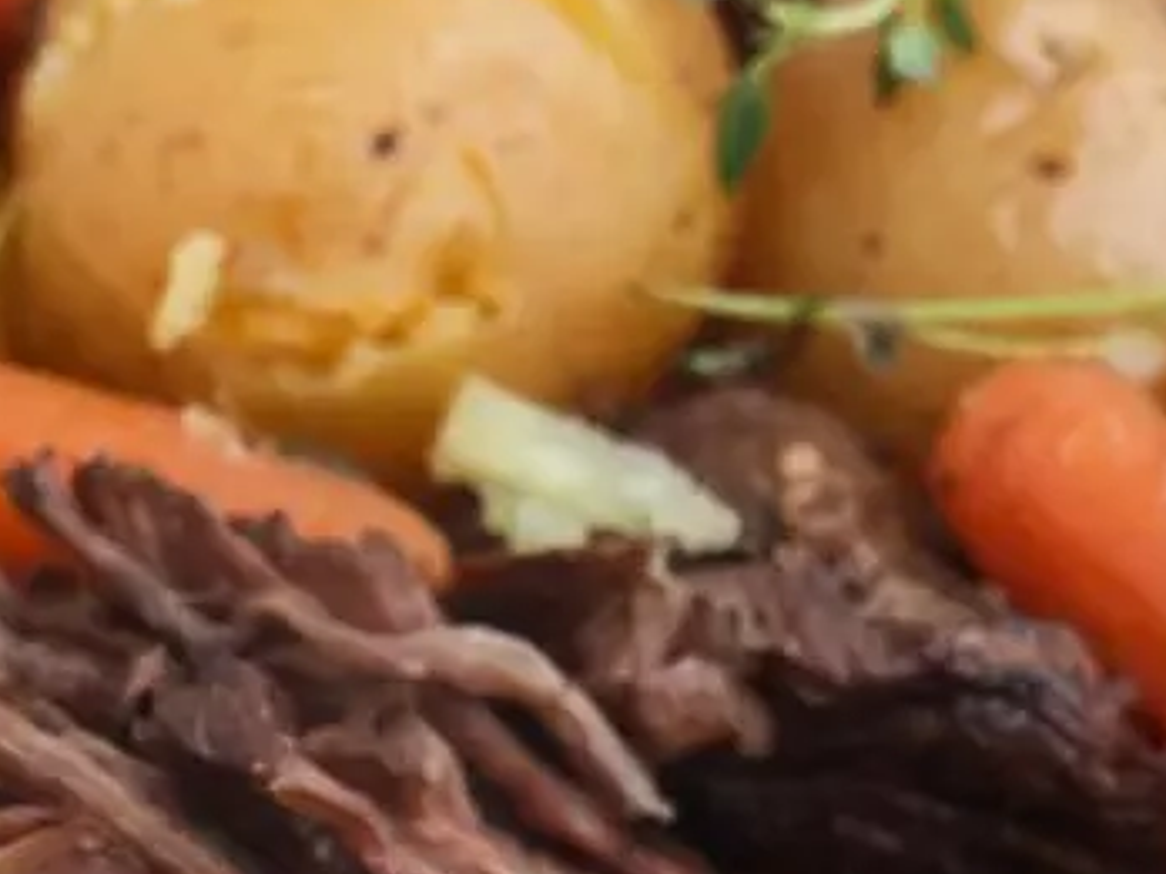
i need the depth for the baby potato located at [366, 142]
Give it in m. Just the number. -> 0.357
